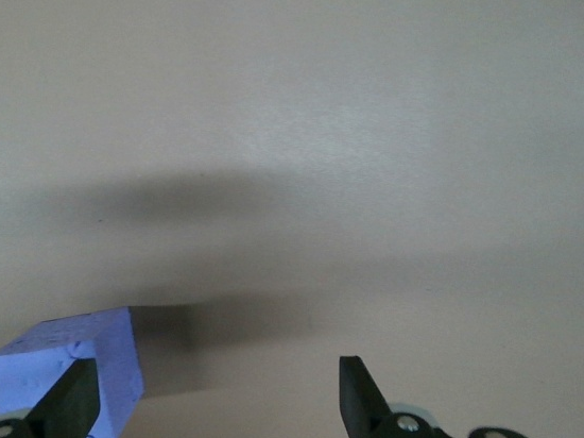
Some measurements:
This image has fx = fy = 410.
[request] Is the target, the purple block at (119, 367), left or right of where the fingers are?
[reply] Left
[request] Tell me the along-axis distance from the gripper's tips to the purple block at (119, 367).
[reply] 3.2 inches
[request] In the wrist-mounted camera's picture, how far above or below the tool's aim does the purple block at (119, 367) appear?
[reply] 1.7 inches down
